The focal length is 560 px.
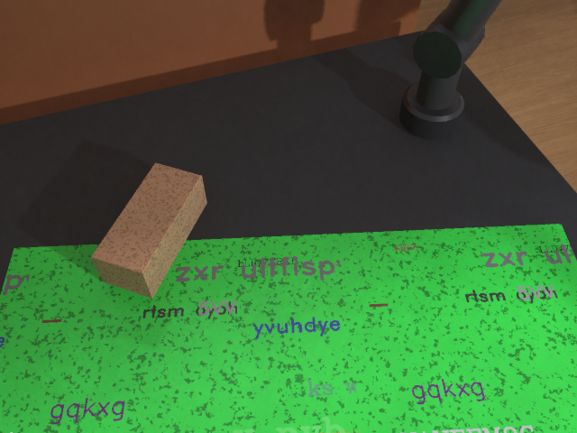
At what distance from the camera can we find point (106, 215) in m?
0.58

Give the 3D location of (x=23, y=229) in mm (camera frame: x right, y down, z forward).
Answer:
(-268, 13, 567)

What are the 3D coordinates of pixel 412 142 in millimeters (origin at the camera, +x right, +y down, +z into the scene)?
(142, -85, 641)

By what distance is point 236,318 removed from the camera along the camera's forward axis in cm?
50.6

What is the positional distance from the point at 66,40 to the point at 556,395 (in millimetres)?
643

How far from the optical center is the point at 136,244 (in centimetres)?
50.0

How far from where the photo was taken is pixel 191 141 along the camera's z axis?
2.107 ft

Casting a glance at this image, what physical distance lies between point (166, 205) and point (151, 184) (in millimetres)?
32

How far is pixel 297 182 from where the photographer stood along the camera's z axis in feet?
1.98

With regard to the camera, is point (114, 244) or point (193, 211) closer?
point (114, 244)

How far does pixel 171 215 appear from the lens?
521 millimetres

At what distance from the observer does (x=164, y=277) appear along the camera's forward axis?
531 mm

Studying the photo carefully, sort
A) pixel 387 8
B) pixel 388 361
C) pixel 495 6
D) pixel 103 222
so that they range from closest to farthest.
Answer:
1. pixel 388 361
2. pixel 495 6
3. pixel 103 222
4. pixel 387 8

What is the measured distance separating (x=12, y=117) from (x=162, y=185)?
31.8 centimetres

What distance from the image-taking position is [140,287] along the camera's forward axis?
0.51 meters

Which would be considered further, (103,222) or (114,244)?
(103,222)

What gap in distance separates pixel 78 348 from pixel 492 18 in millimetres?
2178
